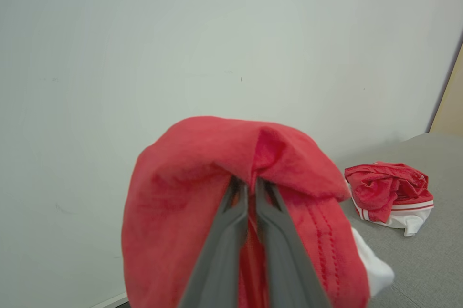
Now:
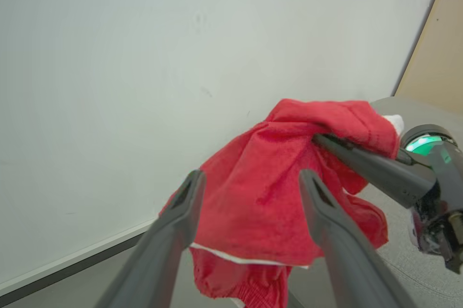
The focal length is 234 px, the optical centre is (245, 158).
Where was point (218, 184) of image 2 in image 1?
hidden
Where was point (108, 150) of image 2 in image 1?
hidden
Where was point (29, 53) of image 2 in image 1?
[98, 114]
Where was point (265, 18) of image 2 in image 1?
[299, 70]
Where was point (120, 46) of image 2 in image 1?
[173, 104]
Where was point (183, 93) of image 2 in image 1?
hidden
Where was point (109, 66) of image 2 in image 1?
[162, 121]
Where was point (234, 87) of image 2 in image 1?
hidden
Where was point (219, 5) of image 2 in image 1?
[258, 62]
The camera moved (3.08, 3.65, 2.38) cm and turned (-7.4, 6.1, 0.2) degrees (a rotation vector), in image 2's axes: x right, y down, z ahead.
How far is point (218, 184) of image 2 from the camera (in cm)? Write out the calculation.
Match in image 1: hidden, so can't triangulate
Depth by eye ~ 16.2 cm
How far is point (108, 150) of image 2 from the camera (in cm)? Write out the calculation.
Match in image 1: hidden, so can't triangulate
Depth by eye ~ 50.8 cm
